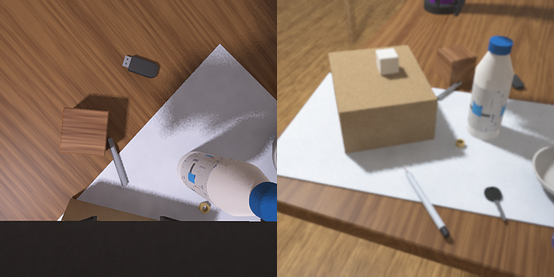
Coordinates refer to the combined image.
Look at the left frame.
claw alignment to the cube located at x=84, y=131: left by 4.4cm, up by 6.7cm
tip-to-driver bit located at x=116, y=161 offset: left by 0.7cm, up by 3.0cm, forward by 13.9cm
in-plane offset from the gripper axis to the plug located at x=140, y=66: right by 2.5cm, up by 15.6cm
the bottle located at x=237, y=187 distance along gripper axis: 3.1cm
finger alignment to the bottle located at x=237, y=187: right by 9.5cm, up by 1.7cm
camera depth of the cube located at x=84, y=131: 25.1cm
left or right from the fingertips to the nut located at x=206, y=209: right
